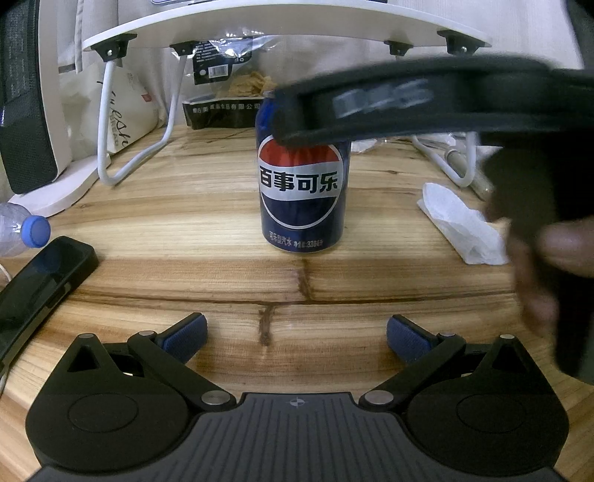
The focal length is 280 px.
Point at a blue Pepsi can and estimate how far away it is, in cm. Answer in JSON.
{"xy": [302, 183], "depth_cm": 17.1}
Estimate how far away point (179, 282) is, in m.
0.19
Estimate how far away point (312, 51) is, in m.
0.51
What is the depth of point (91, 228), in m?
0.24
